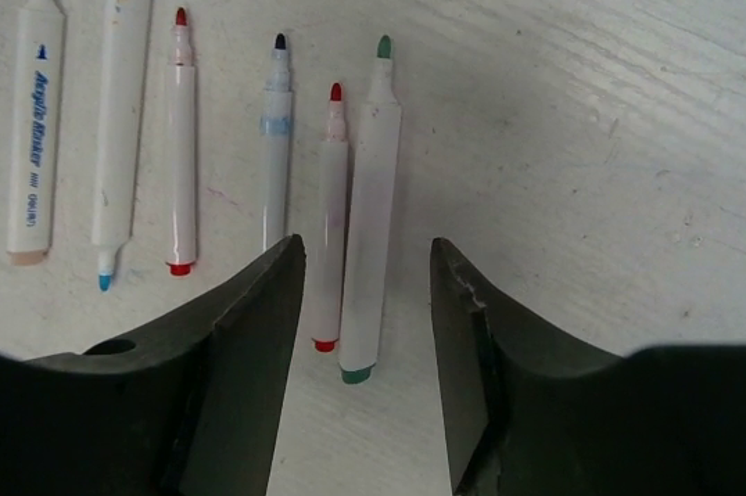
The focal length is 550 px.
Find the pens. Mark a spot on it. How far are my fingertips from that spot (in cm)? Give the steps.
Where the fingertips would meet: pixel (365, 251), depth ≈ 14.9 cm
Pens: pixel (180, 142), depth ≈ 17.8 cm
Forward = object depth − fingertip depth = 17.8 − 14.9 = 2.9 cm
Right of the fingertips ≈ -6.2 cm
Down from the fingertips ≈ -3.3 cm
Straight-line distance = √(forward² + right² + down²) = √(2.9² + (-6.2)² + (-3.3)²) = 7.6 cm
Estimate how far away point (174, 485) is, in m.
0.069
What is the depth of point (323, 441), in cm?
19.9
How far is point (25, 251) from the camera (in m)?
0.196
